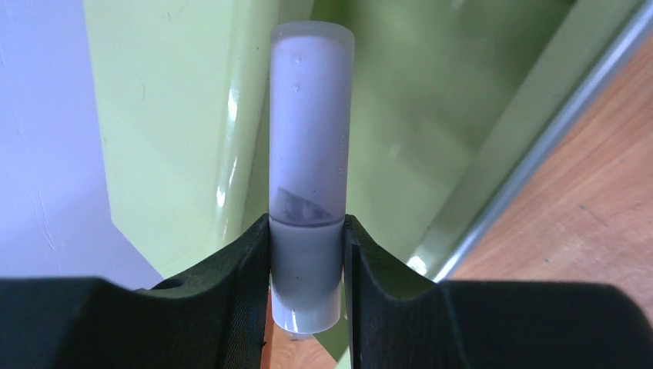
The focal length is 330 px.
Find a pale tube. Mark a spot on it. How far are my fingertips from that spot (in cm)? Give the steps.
Where the fingertips would meet: pixel (310, 226), depth ≈ 14.9 cm
Pale tube: pixel (311, 68), depth ≈ 11.2 cm
Ahead = object depth - fingertip depth = 11.2 - 14.9 = -3.7 cm
Right of the fingertips ≈ 0.2 cm
Down from the fingertips ≈ -5.8 cm
Straight-line distance = √(ahead² + right² + down²) = √((-3.7)² + 0.2² + (-5.8)²) = 6.9 cm
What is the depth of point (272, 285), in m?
0.136
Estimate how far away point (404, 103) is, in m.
0.263
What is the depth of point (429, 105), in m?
0.250
